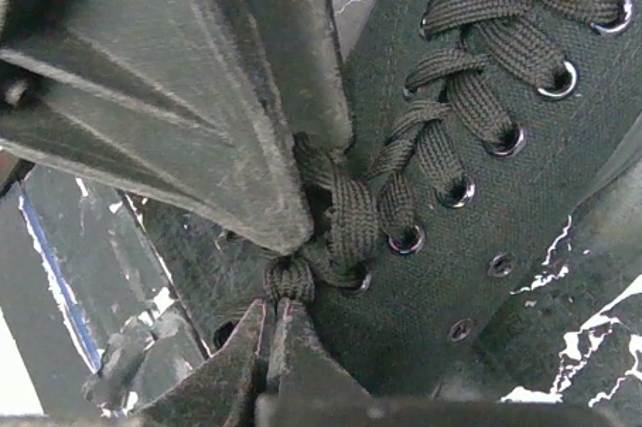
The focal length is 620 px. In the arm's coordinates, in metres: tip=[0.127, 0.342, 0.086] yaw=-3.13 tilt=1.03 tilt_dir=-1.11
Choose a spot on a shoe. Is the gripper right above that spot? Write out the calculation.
Shoe: at (555, 12)
Spot straight below the gripper: (406, 294)
Offset right in the picture ≈ 0.061 m
Offset up in the picture ≈ 0.067 m
Picture right, in the arm's axes = (cos(yaw), sin(yaw)) = (cos(-3.13), sin(-3.13)) = (-1.000, -0.012)
Picture up, in the arm's axes = (-sin(yaw), cos(yaw)) = (0.012, -1.000)
Move = offset right · picture right + offset up · picture up = 0.061 · (-1.000, -0.012) + 0.067 · (0.012, -1.000) = (-0.060, -0.068) m
Goal = tip + move = (0.127, 0.342) + (-0.060, -0.068) = (0.067, 0.274) m
Length of the move = √((-0.060)² + (-0.068)²) = 0.091 m
Lined up (within 0.02 m)? 0.091 ≥ 0.02, so no
